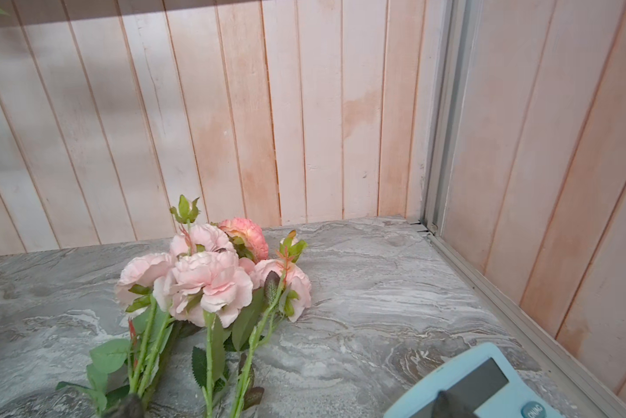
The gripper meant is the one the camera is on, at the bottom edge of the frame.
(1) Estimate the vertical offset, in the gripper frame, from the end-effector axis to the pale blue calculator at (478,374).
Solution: 9.4 cm down
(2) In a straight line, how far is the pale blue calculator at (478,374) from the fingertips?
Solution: 19.3 cm
